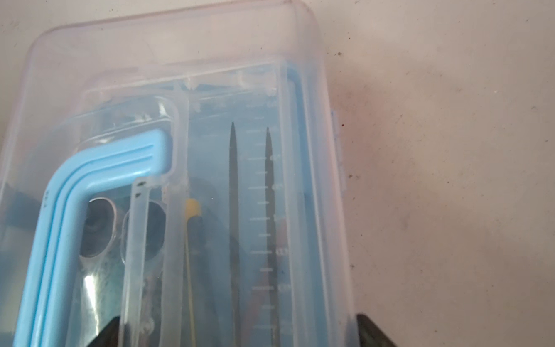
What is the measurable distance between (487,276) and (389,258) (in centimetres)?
5.9

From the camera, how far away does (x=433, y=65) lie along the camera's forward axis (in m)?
0.255

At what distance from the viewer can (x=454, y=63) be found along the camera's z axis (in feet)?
0.835

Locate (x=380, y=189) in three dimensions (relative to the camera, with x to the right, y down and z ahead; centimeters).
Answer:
(7.6, 1.1, 22.7)

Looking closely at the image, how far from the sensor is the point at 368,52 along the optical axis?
0.862ft

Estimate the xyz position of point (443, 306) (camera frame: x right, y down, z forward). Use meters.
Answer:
(0.106, 0.082, 0.202)

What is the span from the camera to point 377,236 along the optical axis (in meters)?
0.217

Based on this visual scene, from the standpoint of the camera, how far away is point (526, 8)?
0.869 ft

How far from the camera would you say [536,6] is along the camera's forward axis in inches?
10.44

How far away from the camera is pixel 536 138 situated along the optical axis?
0.764 ft

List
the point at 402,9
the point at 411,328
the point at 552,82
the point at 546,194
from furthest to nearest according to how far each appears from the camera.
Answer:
1. the point at 402,9
2. the point at 552,82
3. the point at 546,194
4. the point at 411,328

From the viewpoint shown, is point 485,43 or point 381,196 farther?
point 485,43

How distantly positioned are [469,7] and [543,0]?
5.3cm

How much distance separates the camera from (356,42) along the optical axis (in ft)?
0.875

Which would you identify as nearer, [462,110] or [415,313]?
[415,313]

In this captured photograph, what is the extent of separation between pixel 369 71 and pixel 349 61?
0.063ft

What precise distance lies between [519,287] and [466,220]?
4.6 centimetres

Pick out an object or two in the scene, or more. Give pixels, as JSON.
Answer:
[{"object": "screwdrivers", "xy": [233, 226]}]
